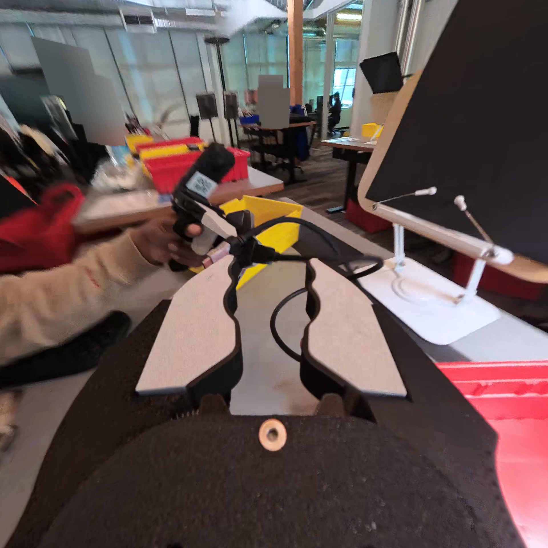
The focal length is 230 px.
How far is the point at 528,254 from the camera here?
0.268 meters

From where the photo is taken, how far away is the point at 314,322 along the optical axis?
0.275ft

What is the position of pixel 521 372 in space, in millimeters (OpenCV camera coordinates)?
(253, 100, 235)

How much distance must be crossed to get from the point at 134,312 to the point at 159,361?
474mm

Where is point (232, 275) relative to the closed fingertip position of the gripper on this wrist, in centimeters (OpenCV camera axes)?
(-1.9, 0.9, -3.3)

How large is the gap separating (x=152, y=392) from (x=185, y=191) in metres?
0.318

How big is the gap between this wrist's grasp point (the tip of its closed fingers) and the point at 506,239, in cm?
32.1

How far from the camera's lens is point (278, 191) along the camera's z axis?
10.991ft

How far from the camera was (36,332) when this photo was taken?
0.325 meters

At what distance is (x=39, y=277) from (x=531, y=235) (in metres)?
0.647

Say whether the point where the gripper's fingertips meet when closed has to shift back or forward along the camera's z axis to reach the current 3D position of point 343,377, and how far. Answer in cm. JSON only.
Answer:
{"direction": "back", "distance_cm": 7.9}

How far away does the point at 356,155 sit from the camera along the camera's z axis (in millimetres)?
2011

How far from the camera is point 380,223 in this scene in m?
2.130

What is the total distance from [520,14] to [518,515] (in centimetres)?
55.2

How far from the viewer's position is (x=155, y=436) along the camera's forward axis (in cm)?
4.9

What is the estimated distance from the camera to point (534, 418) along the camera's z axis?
0.278 m

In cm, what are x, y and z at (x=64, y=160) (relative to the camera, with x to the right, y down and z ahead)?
(-364.3, -197.2, 399.6)

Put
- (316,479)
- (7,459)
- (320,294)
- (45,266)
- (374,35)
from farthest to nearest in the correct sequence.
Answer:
1. (374,35)
2. (45,266)
3. (7,459)
4. (320,294)
5. (316,479)

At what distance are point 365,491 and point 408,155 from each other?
0.472 metres

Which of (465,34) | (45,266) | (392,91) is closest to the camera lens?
(465,34)

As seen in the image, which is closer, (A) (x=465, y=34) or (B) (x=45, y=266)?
(A) (x=465, y=34)

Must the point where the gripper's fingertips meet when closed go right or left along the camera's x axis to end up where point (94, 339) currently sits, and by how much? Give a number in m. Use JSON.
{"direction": "left", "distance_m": 0.304}

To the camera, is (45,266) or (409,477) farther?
(45,266)

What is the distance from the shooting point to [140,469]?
0.144 feet

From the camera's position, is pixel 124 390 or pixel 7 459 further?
pixel 7 459

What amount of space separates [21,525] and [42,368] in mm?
455

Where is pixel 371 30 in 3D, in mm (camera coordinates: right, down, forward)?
(1628, -4077, 3852)
